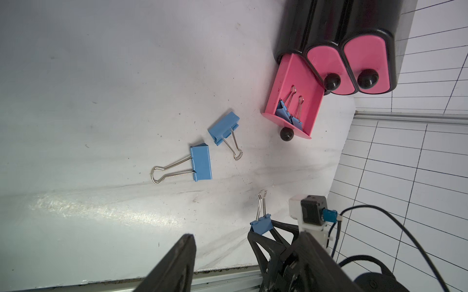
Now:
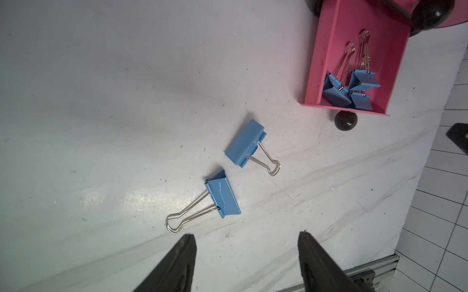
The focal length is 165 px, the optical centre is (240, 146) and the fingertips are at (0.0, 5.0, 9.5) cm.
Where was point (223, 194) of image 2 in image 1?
[201, 161]
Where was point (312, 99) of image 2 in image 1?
[270, 110]
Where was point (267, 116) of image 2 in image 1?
[240, 114]
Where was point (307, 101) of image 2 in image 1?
[266, 112]
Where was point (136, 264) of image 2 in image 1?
[116, 204]
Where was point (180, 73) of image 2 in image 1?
[192, 62]
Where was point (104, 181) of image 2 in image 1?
[115, 119]
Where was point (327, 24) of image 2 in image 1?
[283, 70]
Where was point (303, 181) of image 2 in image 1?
[255, 173]
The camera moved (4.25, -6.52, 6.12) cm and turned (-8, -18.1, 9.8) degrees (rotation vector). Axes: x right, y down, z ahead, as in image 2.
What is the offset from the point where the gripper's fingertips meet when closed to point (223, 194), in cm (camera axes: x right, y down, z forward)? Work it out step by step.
In image 1: (201, 161)
Lens distortion: small
Corrected for the turn = (201, 161) rotated by (8, 18.1, -9.8) degrees = (255, 140)
Shift in y = 140 − 194 = -54 px
Pixels from centre = 140 − 146 = -6 px
Depth = (focal length × move down − pixels from centre × move ahead) ÷ shift = (165 × (-6.52) − (-6) × 6.12) ÷ (-54) = (-1075.8 − (-36.72)) ÷ (-54) = -1039.08 ÷ (-54) = 19.2 cm
Right of the camera ≈ -2.0 cm
Down from the camera ≈ 5.3 cm
From the fingertips = (right, down, depth) − fingertips = (-2.0, 5.3, 19.2) − (0.0, 5.0, 9.5) = (-2.0, 0.3, 9.7) cm
Would the fingertips close on that exact spot? no
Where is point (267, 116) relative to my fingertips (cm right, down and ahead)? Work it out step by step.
In image 1: (240, 114)
Lens distortion: small
Corrected for the turn = (240, 114) rotated by (8, 18.1, -9.8) degrees = (287, 83)
Shift in y = 83 − 116 = -33 px
Pixels from centre = 83 − 146 = -63 px
Depth = (focal length × move down − pixels from centre × move ahead) ÷ shift = (165 × (-6.52) − (-63) × 6.12) ÷ (-33) = (-1075.8 − (-385.56)) ÷ (-33) = -690.24 ÷ (-33) = 20.9 cm
Right of the camera ≈ 3.5 cm
Down from the camera ≈ -3.6 cm
From the fingertips = (right, down, depth) − fingertips = (3.5, -3.6, 20.9) − (0.0, 5.0, 9.5) = (3.5, -8.6, 11.4) cm
Would the fingertips close on that exact spot? no
